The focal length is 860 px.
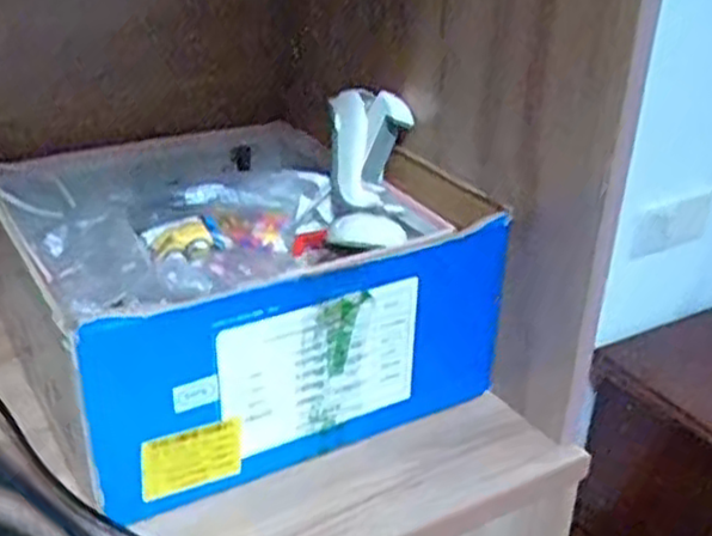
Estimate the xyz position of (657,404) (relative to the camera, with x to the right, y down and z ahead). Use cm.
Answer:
(45.0, 20.4, 128.8)

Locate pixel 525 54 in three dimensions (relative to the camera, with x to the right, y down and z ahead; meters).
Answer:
(0.108, -0.137, 0.558)

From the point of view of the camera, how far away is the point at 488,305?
0.64 m

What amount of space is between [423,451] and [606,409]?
0.79 meters

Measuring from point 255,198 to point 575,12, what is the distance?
27.3cm

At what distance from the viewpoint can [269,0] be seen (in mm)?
762

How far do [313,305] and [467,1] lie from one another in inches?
9.16

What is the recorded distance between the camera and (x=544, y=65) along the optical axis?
546 millimetres

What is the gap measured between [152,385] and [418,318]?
192 mm

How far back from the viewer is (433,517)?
1.897 feet

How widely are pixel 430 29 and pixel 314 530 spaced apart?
363 millimetres

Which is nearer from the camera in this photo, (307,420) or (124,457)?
(124,457)

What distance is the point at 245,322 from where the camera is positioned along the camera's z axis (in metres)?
0.52

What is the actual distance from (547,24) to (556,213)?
15.5 centimetres

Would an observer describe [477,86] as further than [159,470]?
Yes

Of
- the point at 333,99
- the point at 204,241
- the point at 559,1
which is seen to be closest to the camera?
the point at 559,1

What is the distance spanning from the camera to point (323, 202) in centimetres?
72.4

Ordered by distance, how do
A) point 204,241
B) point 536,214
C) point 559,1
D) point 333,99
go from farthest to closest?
point 333,99 → point 536,214 → point 204,241 → point 559,1

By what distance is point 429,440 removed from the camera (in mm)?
633

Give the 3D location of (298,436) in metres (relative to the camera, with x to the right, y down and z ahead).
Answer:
(-0.040, 0.115, 0.584)

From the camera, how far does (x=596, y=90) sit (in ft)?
1.69

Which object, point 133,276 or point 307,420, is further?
point 307,420

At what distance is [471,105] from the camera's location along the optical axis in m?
0.63
